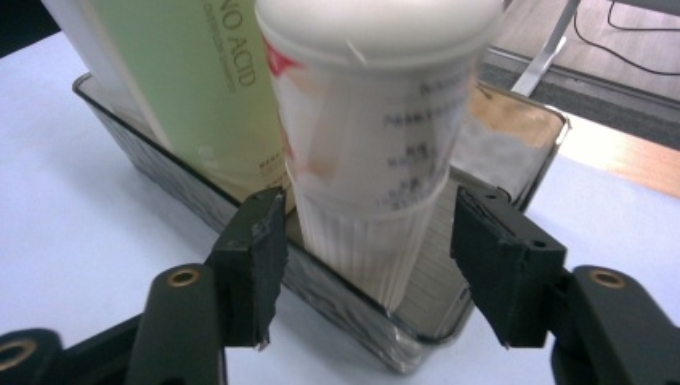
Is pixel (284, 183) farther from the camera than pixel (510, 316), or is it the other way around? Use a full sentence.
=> Of pixel (284, 183) and pixel (510, 316), the one farther from the camera is pixel (284, 183).
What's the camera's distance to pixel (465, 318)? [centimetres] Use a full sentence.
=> From where the picture was taken, pixel (465, 318) is about 13.1 centimetres away.
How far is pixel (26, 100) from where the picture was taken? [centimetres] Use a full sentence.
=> The distance from the camera to pixel (26, 100) comes out to 33.2 centimetres.
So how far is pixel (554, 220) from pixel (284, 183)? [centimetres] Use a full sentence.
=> The 3D distance between pixel (554, 220) and pixel (284, 183) comes to 18.5 centimetres.
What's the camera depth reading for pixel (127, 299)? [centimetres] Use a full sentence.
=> The depth of pixel (127, 299) is 21.3 centimetres.
